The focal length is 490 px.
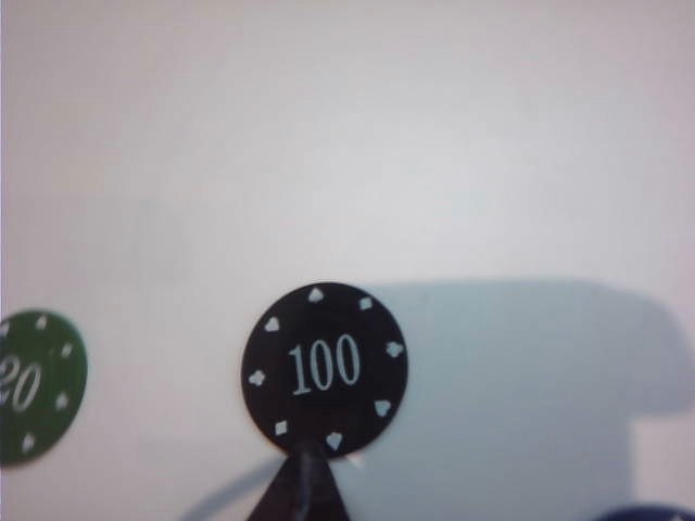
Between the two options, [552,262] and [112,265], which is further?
[112,265]

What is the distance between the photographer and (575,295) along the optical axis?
0.103 m

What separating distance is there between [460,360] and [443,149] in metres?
0.051

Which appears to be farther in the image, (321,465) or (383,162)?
(383,162)

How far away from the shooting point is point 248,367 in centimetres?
11.4

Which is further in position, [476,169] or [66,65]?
[66,65]

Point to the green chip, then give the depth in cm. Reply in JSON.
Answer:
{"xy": [34, 386], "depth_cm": 12.6}

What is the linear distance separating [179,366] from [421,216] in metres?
0.068

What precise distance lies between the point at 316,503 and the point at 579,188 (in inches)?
3.30

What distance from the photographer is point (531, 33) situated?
4.91 inches

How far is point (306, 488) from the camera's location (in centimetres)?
8.5

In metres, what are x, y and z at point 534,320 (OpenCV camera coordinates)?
(0.038, 0.013, 0.103)

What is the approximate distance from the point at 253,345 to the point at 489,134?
0.247 feet

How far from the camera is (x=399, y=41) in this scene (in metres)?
0.134

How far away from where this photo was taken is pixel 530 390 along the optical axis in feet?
0.326

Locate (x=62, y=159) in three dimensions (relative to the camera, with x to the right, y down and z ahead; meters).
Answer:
(-0.088, -0.030, 0.150)

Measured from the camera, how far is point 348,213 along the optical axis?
12.1cm

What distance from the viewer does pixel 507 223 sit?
4.37 inches
